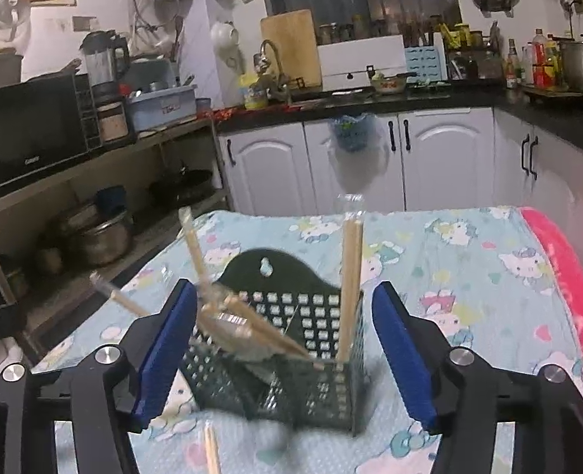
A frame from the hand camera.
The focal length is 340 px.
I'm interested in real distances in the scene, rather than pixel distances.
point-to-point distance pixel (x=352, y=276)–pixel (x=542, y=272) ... 34 cm
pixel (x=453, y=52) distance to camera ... 147 cm
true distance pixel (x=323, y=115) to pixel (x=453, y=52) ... 85 cm
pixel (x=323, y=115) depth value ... 139 cm
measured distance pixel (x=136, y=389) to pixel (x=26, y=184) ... 96 cm
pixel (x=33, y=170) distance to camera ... 74 cm
